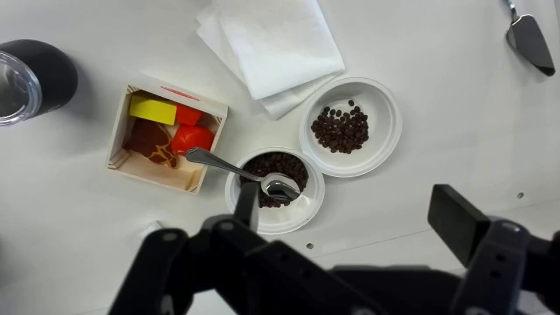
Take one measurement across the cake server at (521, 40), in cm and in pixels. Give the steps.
Physical size ~ 5.0 cm
Endpoints: (510, 46), (541, 32)
Apparent size = sqrt((541 - 510)**2 + (46 - 32)**2) = 34 px
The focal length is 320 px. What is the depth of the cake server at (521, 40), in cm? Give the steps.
Depth = focal length * physical size / apparent size = 320 * 5.0 / 34 = 47.1 cm
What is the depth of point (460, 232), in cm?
13.3
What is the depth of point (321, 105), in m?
0.502
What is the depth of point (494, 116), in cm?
55.1
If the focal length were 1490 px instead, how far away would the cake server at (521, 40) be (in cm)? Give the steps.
Depth = focal length * physical size / apparent size = 1490 * 5.0 / 34 = 219.1 cm
